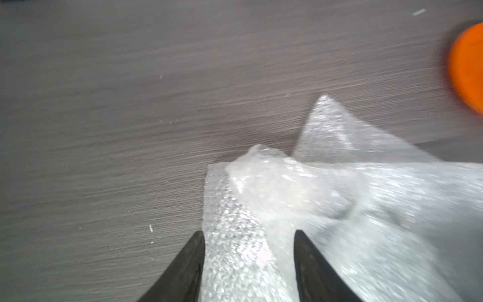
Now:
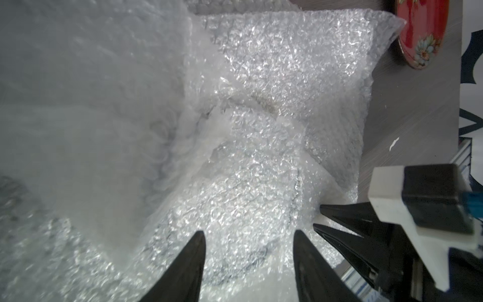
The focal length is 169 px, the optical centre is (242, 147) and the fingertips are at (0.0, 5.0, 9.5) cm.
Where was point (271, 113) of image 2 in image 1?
[400, 225]
